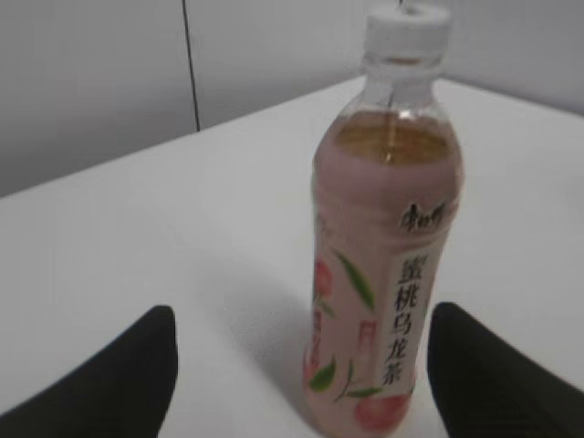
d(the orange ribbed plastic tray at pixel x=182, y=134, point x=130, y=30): not in view
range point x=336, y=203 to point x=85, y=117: 49.5 cm
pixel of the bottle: x=388, y=265
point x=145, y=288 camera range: 34.3 cm
